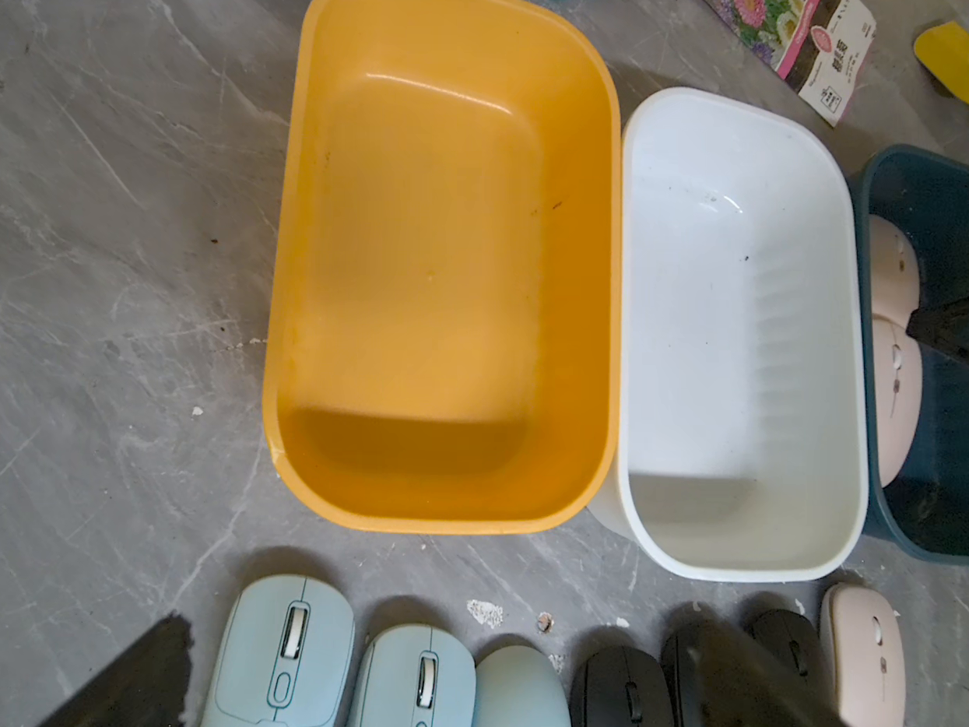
**Question:** Give the distance from the end effector fingertips to the white bin at (735,487). Use a full sentence.
**Answer:** Measured at the fingertips, my distance to the white bin at (735,487) is 314 mm.

**Question:** Does reaching the black mouse at (621,704) mean moving the hand left or right? Use a full sentence.
**Answer:** With the gripper as reference, the black mouse at (621,704) sits to the right.

**Question:** In the wrist-mounted camera's picture, how far above or below the tool's aim does the black mouse at (621,704) appear? Use a full sentence.
**Answer:** Looking through the wrist camera, the vertical separation between the gripper's forward line and the black mouse at (621,704) is 190 mm down.

**Question:** how much distance between gripper fingers and the orange box at (440,399)
Use a full sentence.
**Answer:** Measured from the fingertips, the orange box at (440,399) is 197 mm away.

**Question:** How far past the fingertips, in the pointing direction, is the black mouse at (621,704)? Use a full sentence.
**Answer:** In the pointing direction, the distance still to close between the jaws and the black mouse at (621,704) is 105 mm.

